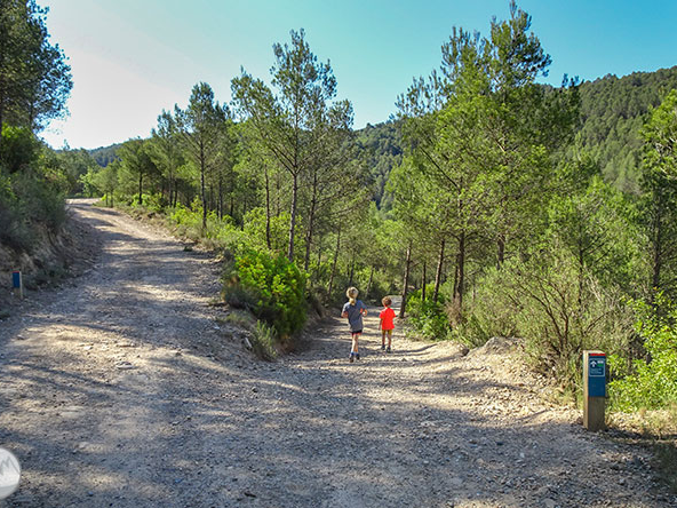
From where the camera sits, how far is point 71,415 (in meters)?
4.55

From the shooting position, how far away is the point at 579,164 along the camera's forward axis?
11770 mm

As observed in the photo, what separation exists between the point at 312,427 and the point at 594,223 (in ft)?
27.2

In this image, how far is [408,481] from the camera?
150 inches

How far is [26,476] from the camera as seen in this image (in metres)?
3.34

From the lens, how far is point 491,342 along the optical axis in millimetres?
8498

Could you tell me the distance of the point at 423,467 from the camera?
408 cm

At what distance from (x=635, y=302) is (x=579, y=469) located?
2.38m

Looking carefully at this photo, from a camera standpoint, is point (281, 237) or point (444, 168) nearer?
point (444, 168)

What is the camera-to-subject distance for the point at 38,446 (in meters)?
3.83

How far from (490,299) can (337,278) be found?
34.0m

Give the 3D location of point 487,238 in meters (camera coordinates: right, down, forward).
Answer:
(4.96, -0.52, 13.16)

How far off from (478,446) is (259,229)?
1858cm

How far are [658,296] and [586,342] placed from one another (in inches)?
74.4

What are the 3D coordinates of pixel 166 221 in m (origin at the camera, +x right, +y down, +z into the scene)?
(-12.45, -2.37, 28.42)

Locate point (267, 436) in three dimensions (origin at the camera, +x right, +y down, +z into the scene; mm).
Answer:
(-844, 2146, 4641)

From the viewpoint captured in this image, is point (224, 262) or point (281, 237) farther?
point (281, 237)

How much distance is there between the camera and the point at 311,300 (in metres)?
18.4

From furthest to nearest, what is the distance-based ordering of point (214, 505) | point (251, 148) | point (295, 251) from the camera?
point (295, 251), point (251, 148), point (214, 505)

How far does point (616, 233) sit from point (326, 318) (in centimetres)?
1294

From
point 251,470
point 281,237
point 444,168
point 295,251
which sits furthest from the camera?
point 295,251

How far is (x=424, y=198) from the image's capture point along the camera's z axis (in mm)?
13682

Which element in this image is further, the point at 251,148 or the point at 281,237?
the point at 281,237
